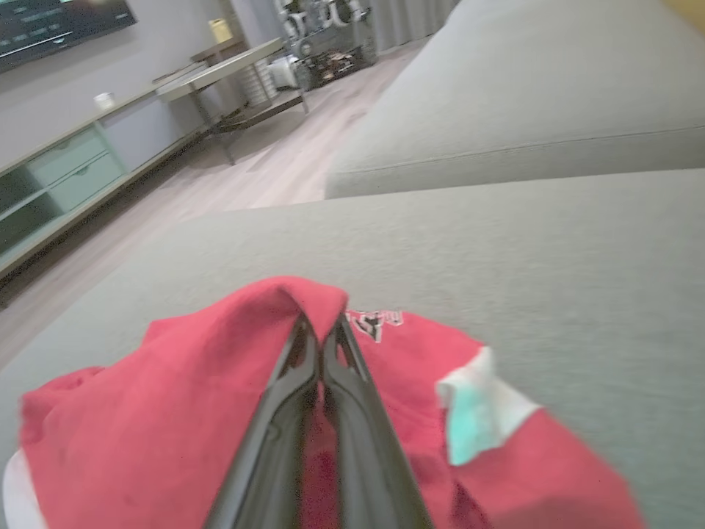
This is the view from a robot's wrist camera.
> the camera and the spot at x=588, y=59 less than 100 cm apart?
Yes
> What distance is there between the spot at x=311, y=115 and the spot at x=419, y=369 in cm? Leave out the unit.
251.1
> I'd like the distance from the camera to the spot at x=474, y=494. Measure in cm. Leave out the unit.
12.3
